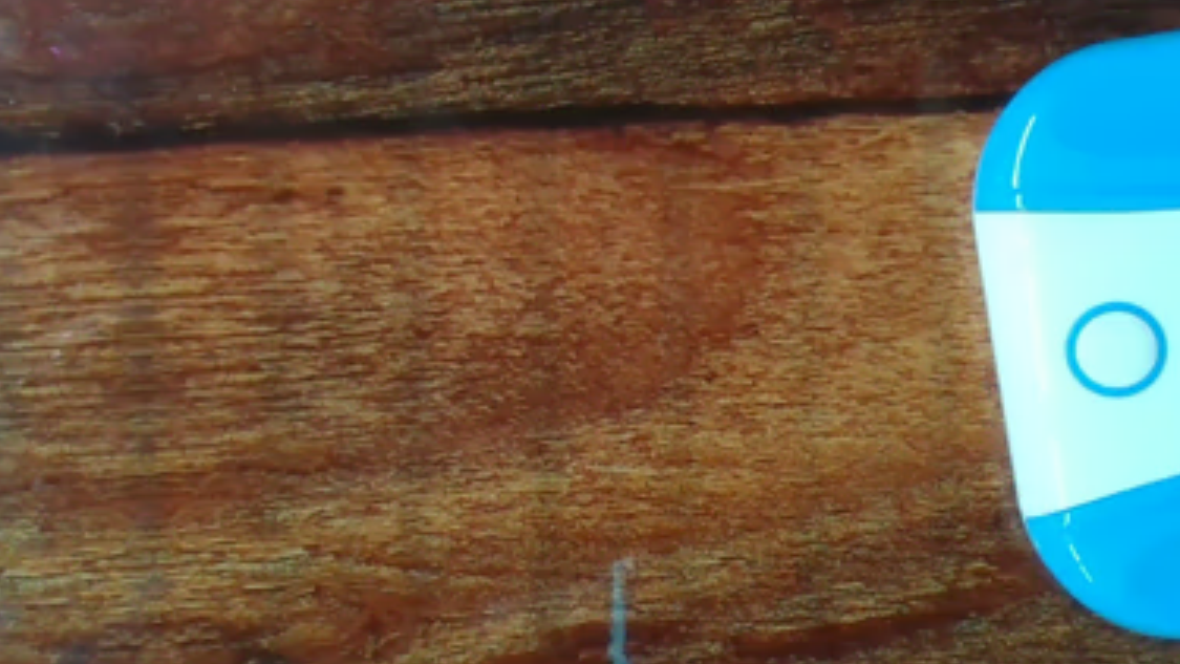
<question>the button, width
[cm]</question>
<answer>2.7 centimeters.</answer>
<question>Camera-to-button range, in cm?</question>
<answer>39.8 centimeters.</answer>
